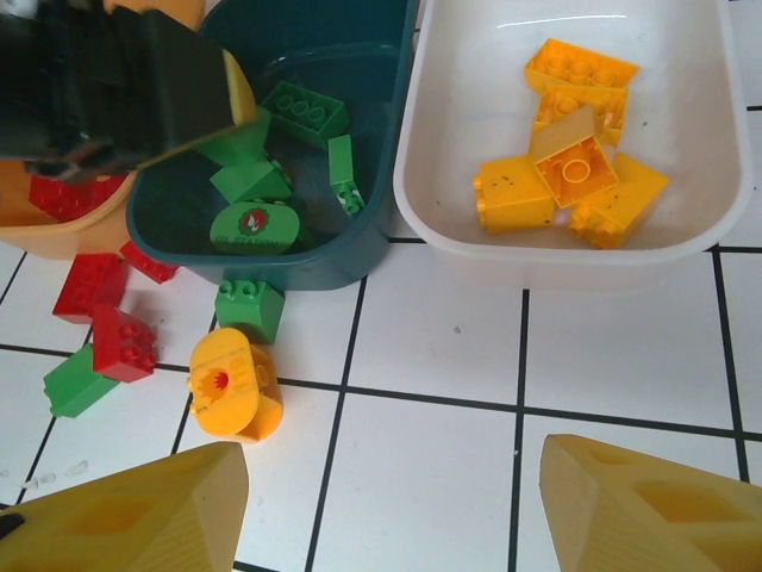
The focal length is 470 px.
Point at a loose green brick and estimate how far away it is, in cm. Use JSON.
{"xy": [250, 308], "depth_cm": 28.0}
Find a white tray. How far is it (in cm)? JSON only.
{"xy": [464, 84], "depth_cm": 34.3}
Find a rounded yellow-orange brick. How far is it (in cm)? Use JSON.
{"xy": [236, 384], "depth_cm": 25.7}
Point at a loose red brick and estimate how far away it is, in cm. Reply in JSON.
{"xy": [123, 340], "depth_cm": 29.3}
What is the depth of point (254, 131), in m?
0.305
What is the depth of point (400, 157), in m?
0.250
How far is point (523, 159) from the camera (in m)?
0.270
